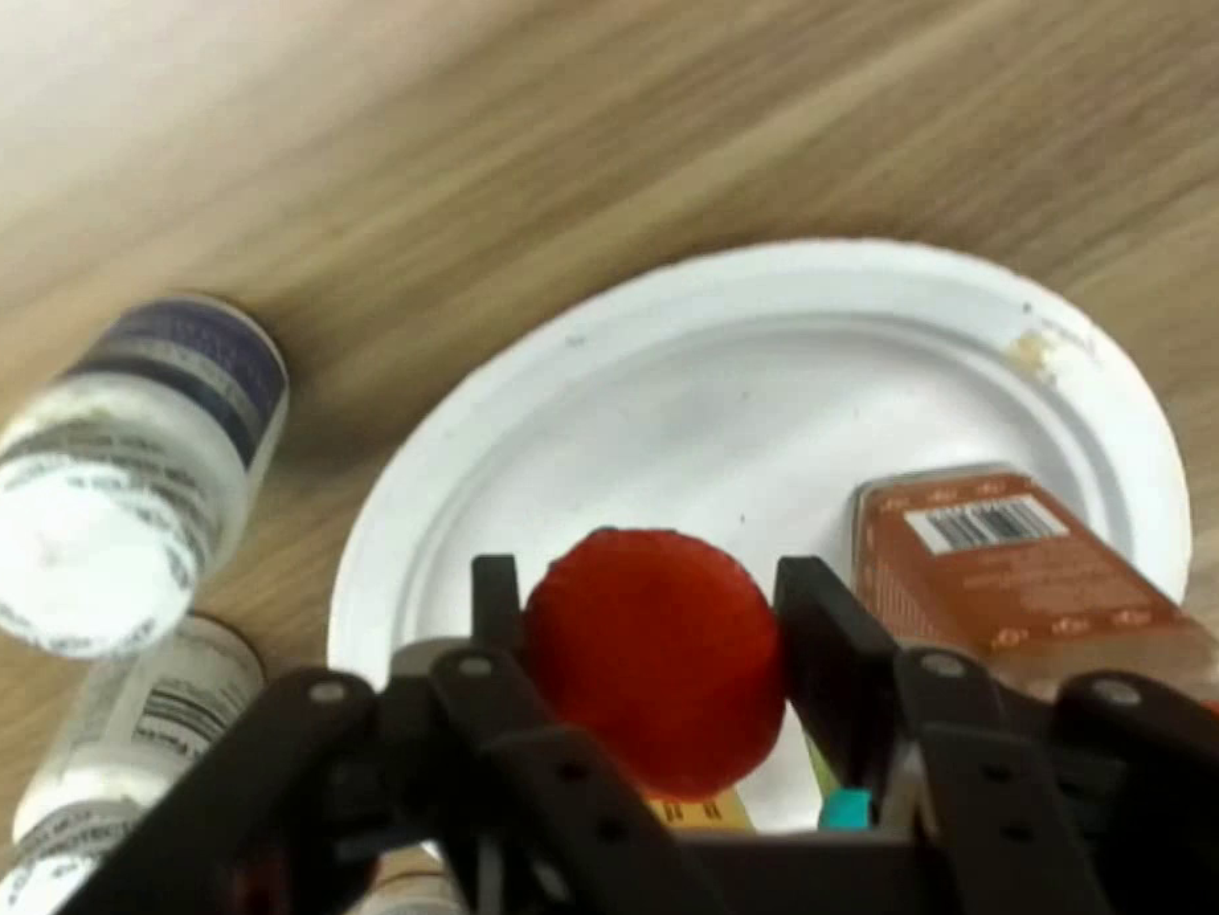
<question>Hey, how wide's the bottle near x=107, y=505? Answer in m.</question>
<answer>0.044 metres or so.</answer>
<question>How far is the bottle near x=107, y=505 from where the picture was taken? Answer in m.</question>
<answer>Roughly 0.154 metres from the viewpoint.</answer>
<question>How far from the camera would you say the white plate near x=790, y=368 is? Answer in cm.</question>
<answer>23.1 centimetres or so.</answer>
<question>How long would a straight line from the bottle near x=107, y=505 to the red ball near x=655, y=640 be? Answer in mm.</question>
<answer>Around 88 millimetres.</answer>
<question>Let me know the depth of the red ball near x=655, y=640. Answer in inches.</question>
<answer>Its depth is about 5.7 inches.</answer>
